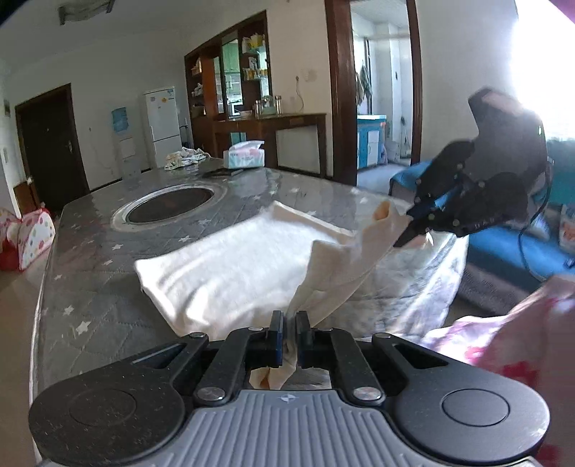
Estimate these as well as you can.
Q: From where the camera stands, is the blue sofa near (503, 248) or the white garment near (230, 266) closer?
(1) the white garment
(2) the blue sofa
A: 1
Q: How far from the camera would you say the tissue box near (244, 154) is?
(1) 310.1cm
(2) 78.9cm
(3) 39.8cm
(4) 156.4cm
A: 2
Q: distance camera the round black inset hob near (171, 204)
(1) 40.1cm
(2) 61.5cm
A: 2
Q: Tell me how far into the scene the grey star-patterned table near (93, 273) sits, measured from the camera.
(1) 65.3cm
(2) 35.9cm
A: 2
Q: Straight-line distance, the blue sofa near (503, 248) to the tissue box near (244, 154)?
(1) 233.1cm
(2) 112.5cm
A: 2
